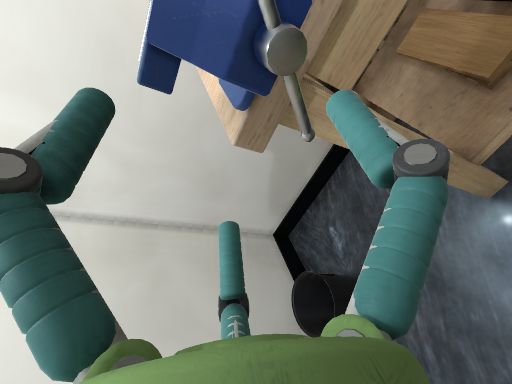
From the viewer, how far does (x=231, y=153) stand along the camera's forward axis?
3.607 ft

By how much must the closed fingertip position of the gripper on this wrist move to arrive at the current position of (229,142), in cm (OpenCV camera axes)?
(-9.6, -18.8, 93.4)

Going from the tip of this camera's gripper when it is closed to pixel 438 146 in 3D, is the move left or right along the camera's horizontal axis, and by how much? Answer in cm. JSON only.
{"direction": "right", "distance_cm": 6.5}

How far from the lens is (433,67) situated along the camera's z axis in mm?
755

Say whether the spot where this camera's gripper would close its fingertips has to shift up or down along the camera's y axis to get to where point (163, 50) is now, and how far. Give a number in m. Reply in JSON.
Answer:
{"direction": "up", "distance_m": 0.090}

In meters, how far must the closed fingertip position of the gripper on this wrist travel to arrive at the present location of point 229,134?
0.234

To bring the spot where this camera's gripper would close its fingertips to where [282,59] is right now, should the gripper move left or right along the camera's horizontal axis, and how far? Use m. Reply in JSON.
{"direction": "right", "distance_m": 0.032}

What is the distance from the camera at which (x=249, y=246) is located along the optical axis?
4.560 feet

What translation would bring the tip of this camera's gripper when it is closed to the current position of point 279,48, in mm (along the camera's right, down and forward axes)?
(29, -72, 32)

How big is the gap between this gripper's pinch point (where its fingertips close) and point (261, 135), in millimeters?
223

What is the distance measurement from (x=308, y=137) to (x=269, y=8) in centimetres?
9.9

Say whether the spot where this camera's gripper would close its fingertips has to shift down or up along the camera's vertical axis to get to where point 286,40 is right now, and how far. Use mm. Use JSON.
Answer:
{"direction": "up", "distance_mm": 76}

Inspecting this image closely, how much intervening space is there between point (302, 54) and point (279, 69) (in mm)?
17

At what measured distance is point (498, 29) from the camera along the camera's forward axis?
1.927 ft

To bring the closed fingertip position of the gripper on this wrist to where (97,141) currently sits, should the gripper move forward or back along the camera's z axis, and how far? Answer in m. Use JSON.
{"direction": "back", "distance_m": 0.042}

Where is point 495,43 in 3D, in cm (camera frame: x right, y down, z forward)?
(55.2, -34.2, 58.8)

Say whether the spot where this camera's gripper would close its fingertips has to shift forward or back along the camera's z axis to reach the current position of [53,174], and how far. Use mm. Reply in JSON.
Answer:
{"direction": "back", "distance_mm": 63}

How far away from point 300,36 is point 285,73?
0.023m

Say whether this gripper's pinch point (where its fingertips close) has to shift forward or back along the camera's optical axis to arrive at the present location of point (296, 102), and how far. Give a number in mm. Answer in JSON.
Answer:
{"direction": "forward", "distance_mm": 68}

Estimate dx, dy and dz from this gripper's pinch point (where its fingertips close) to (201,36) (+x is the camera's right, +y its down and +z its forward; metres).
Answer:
(-0.024, -0.092, 0.052)
